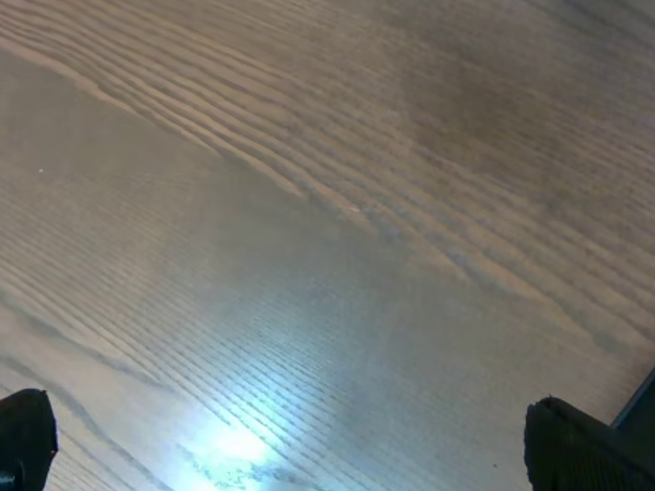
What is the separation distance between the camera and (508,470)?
33.8 centimetres

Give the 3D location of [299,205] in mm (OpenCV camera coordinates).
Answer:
(-22, -30, 365)

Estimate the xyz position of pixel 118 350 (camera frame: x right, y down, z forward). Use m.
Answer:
(-0.170, 0.085, 0.378)

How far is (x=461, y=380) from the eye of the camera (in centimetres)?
34.5

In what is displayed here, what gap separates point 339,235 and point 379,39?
150mm

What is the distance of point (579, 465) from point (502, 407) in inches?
11.12

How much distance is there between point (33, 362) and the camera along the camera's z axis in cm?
38.7

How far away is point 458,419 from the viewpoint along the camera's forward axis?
1.129 ft

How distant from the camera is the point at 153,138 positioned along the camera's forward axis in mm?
383

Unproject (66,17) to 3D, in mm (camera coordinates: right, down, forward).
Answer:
(-225, -197, 399)

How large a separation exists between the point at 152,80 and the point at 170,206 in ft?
0.35

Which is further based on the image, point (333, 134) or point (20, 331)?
point (20, 331)

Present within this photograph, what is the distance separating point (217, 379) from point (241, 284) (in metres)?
0.08

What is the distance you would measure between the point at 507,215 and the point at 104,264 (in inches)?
12.29

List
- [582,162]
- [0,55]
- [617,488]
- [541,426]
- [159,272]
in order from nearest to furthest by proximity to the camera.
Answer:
[617,488], [541,426], [582,162], [159,272], [0,55]

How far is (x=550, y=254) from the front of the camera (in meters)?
0.34

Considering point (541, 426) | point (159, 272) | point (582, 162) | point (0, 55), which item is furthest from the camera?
point (0, 55)

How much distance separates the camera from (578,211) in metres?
0.34

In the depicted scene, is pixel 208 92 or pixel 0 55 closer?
pixel 208 92

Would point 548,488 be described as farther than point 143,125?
No

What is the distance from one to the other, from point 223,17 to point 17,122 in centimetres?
20.2

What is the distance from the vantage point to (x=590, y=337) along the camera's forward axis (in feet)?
1.10

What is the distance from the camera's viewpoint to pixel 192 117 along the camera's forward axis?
38.0 centimetres
